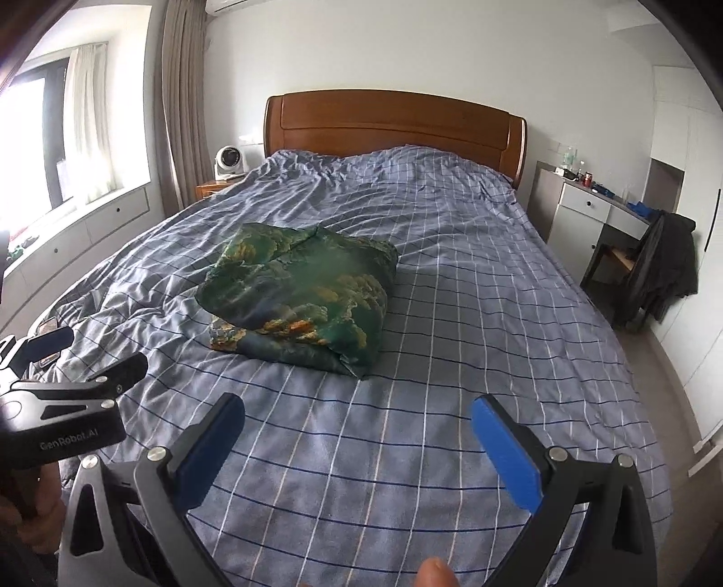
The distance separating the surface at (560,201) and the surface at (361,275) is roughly 1654 mm.
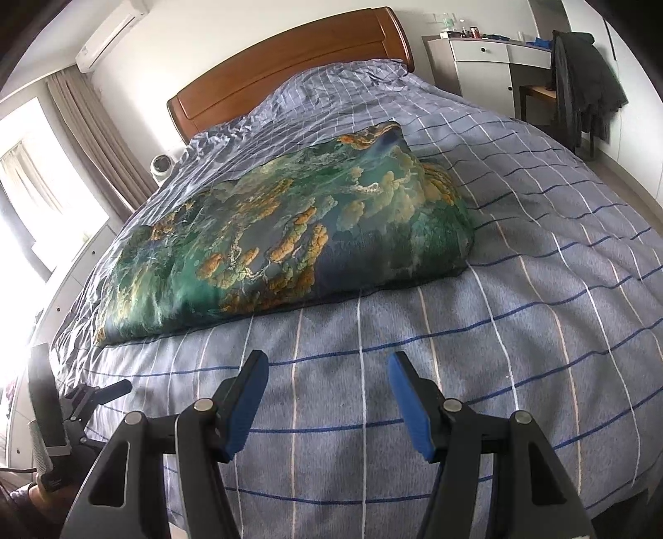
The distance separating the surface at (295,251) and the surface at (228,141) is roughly 1380 mm.
